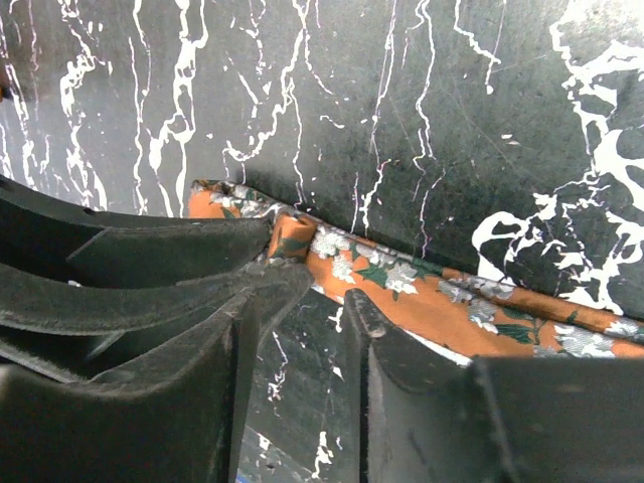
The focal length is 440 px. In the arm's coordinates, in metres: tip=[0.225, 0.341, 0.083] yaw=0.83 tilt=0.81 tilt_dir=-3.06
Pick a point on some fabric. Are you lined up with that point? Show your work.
Fabric: at (479, 316)
Spot straight below the gripper: (384, 247)
Error right in the image: about 0.047 m
Error up in the image: about -0.016 m
Image right, in the arm's axes = (cos(yaw), sin(yaw)) = (cos(0.83), sin(0.83)) = (0.675, 0.738)
Image up, in the arm's axes = (-sin(yaw), cos(yaw)) = (-0.738, 0.675)
Move = error right * image right + error up * image up = 0.047 * (0.675, 0.738) + (-0.016) * (-0.738, 0.675) = (0.044, 0.024) m
Goal = tip + move = (0.225, 0.341) + (0.044, 0.024) = (0.269, 0.365) m
Distance to move = sqrt(0.044^2 + 0.024^2) = 0.050 m
Lined up (within 0.02 m)? 0.050 >= 0.02, so no
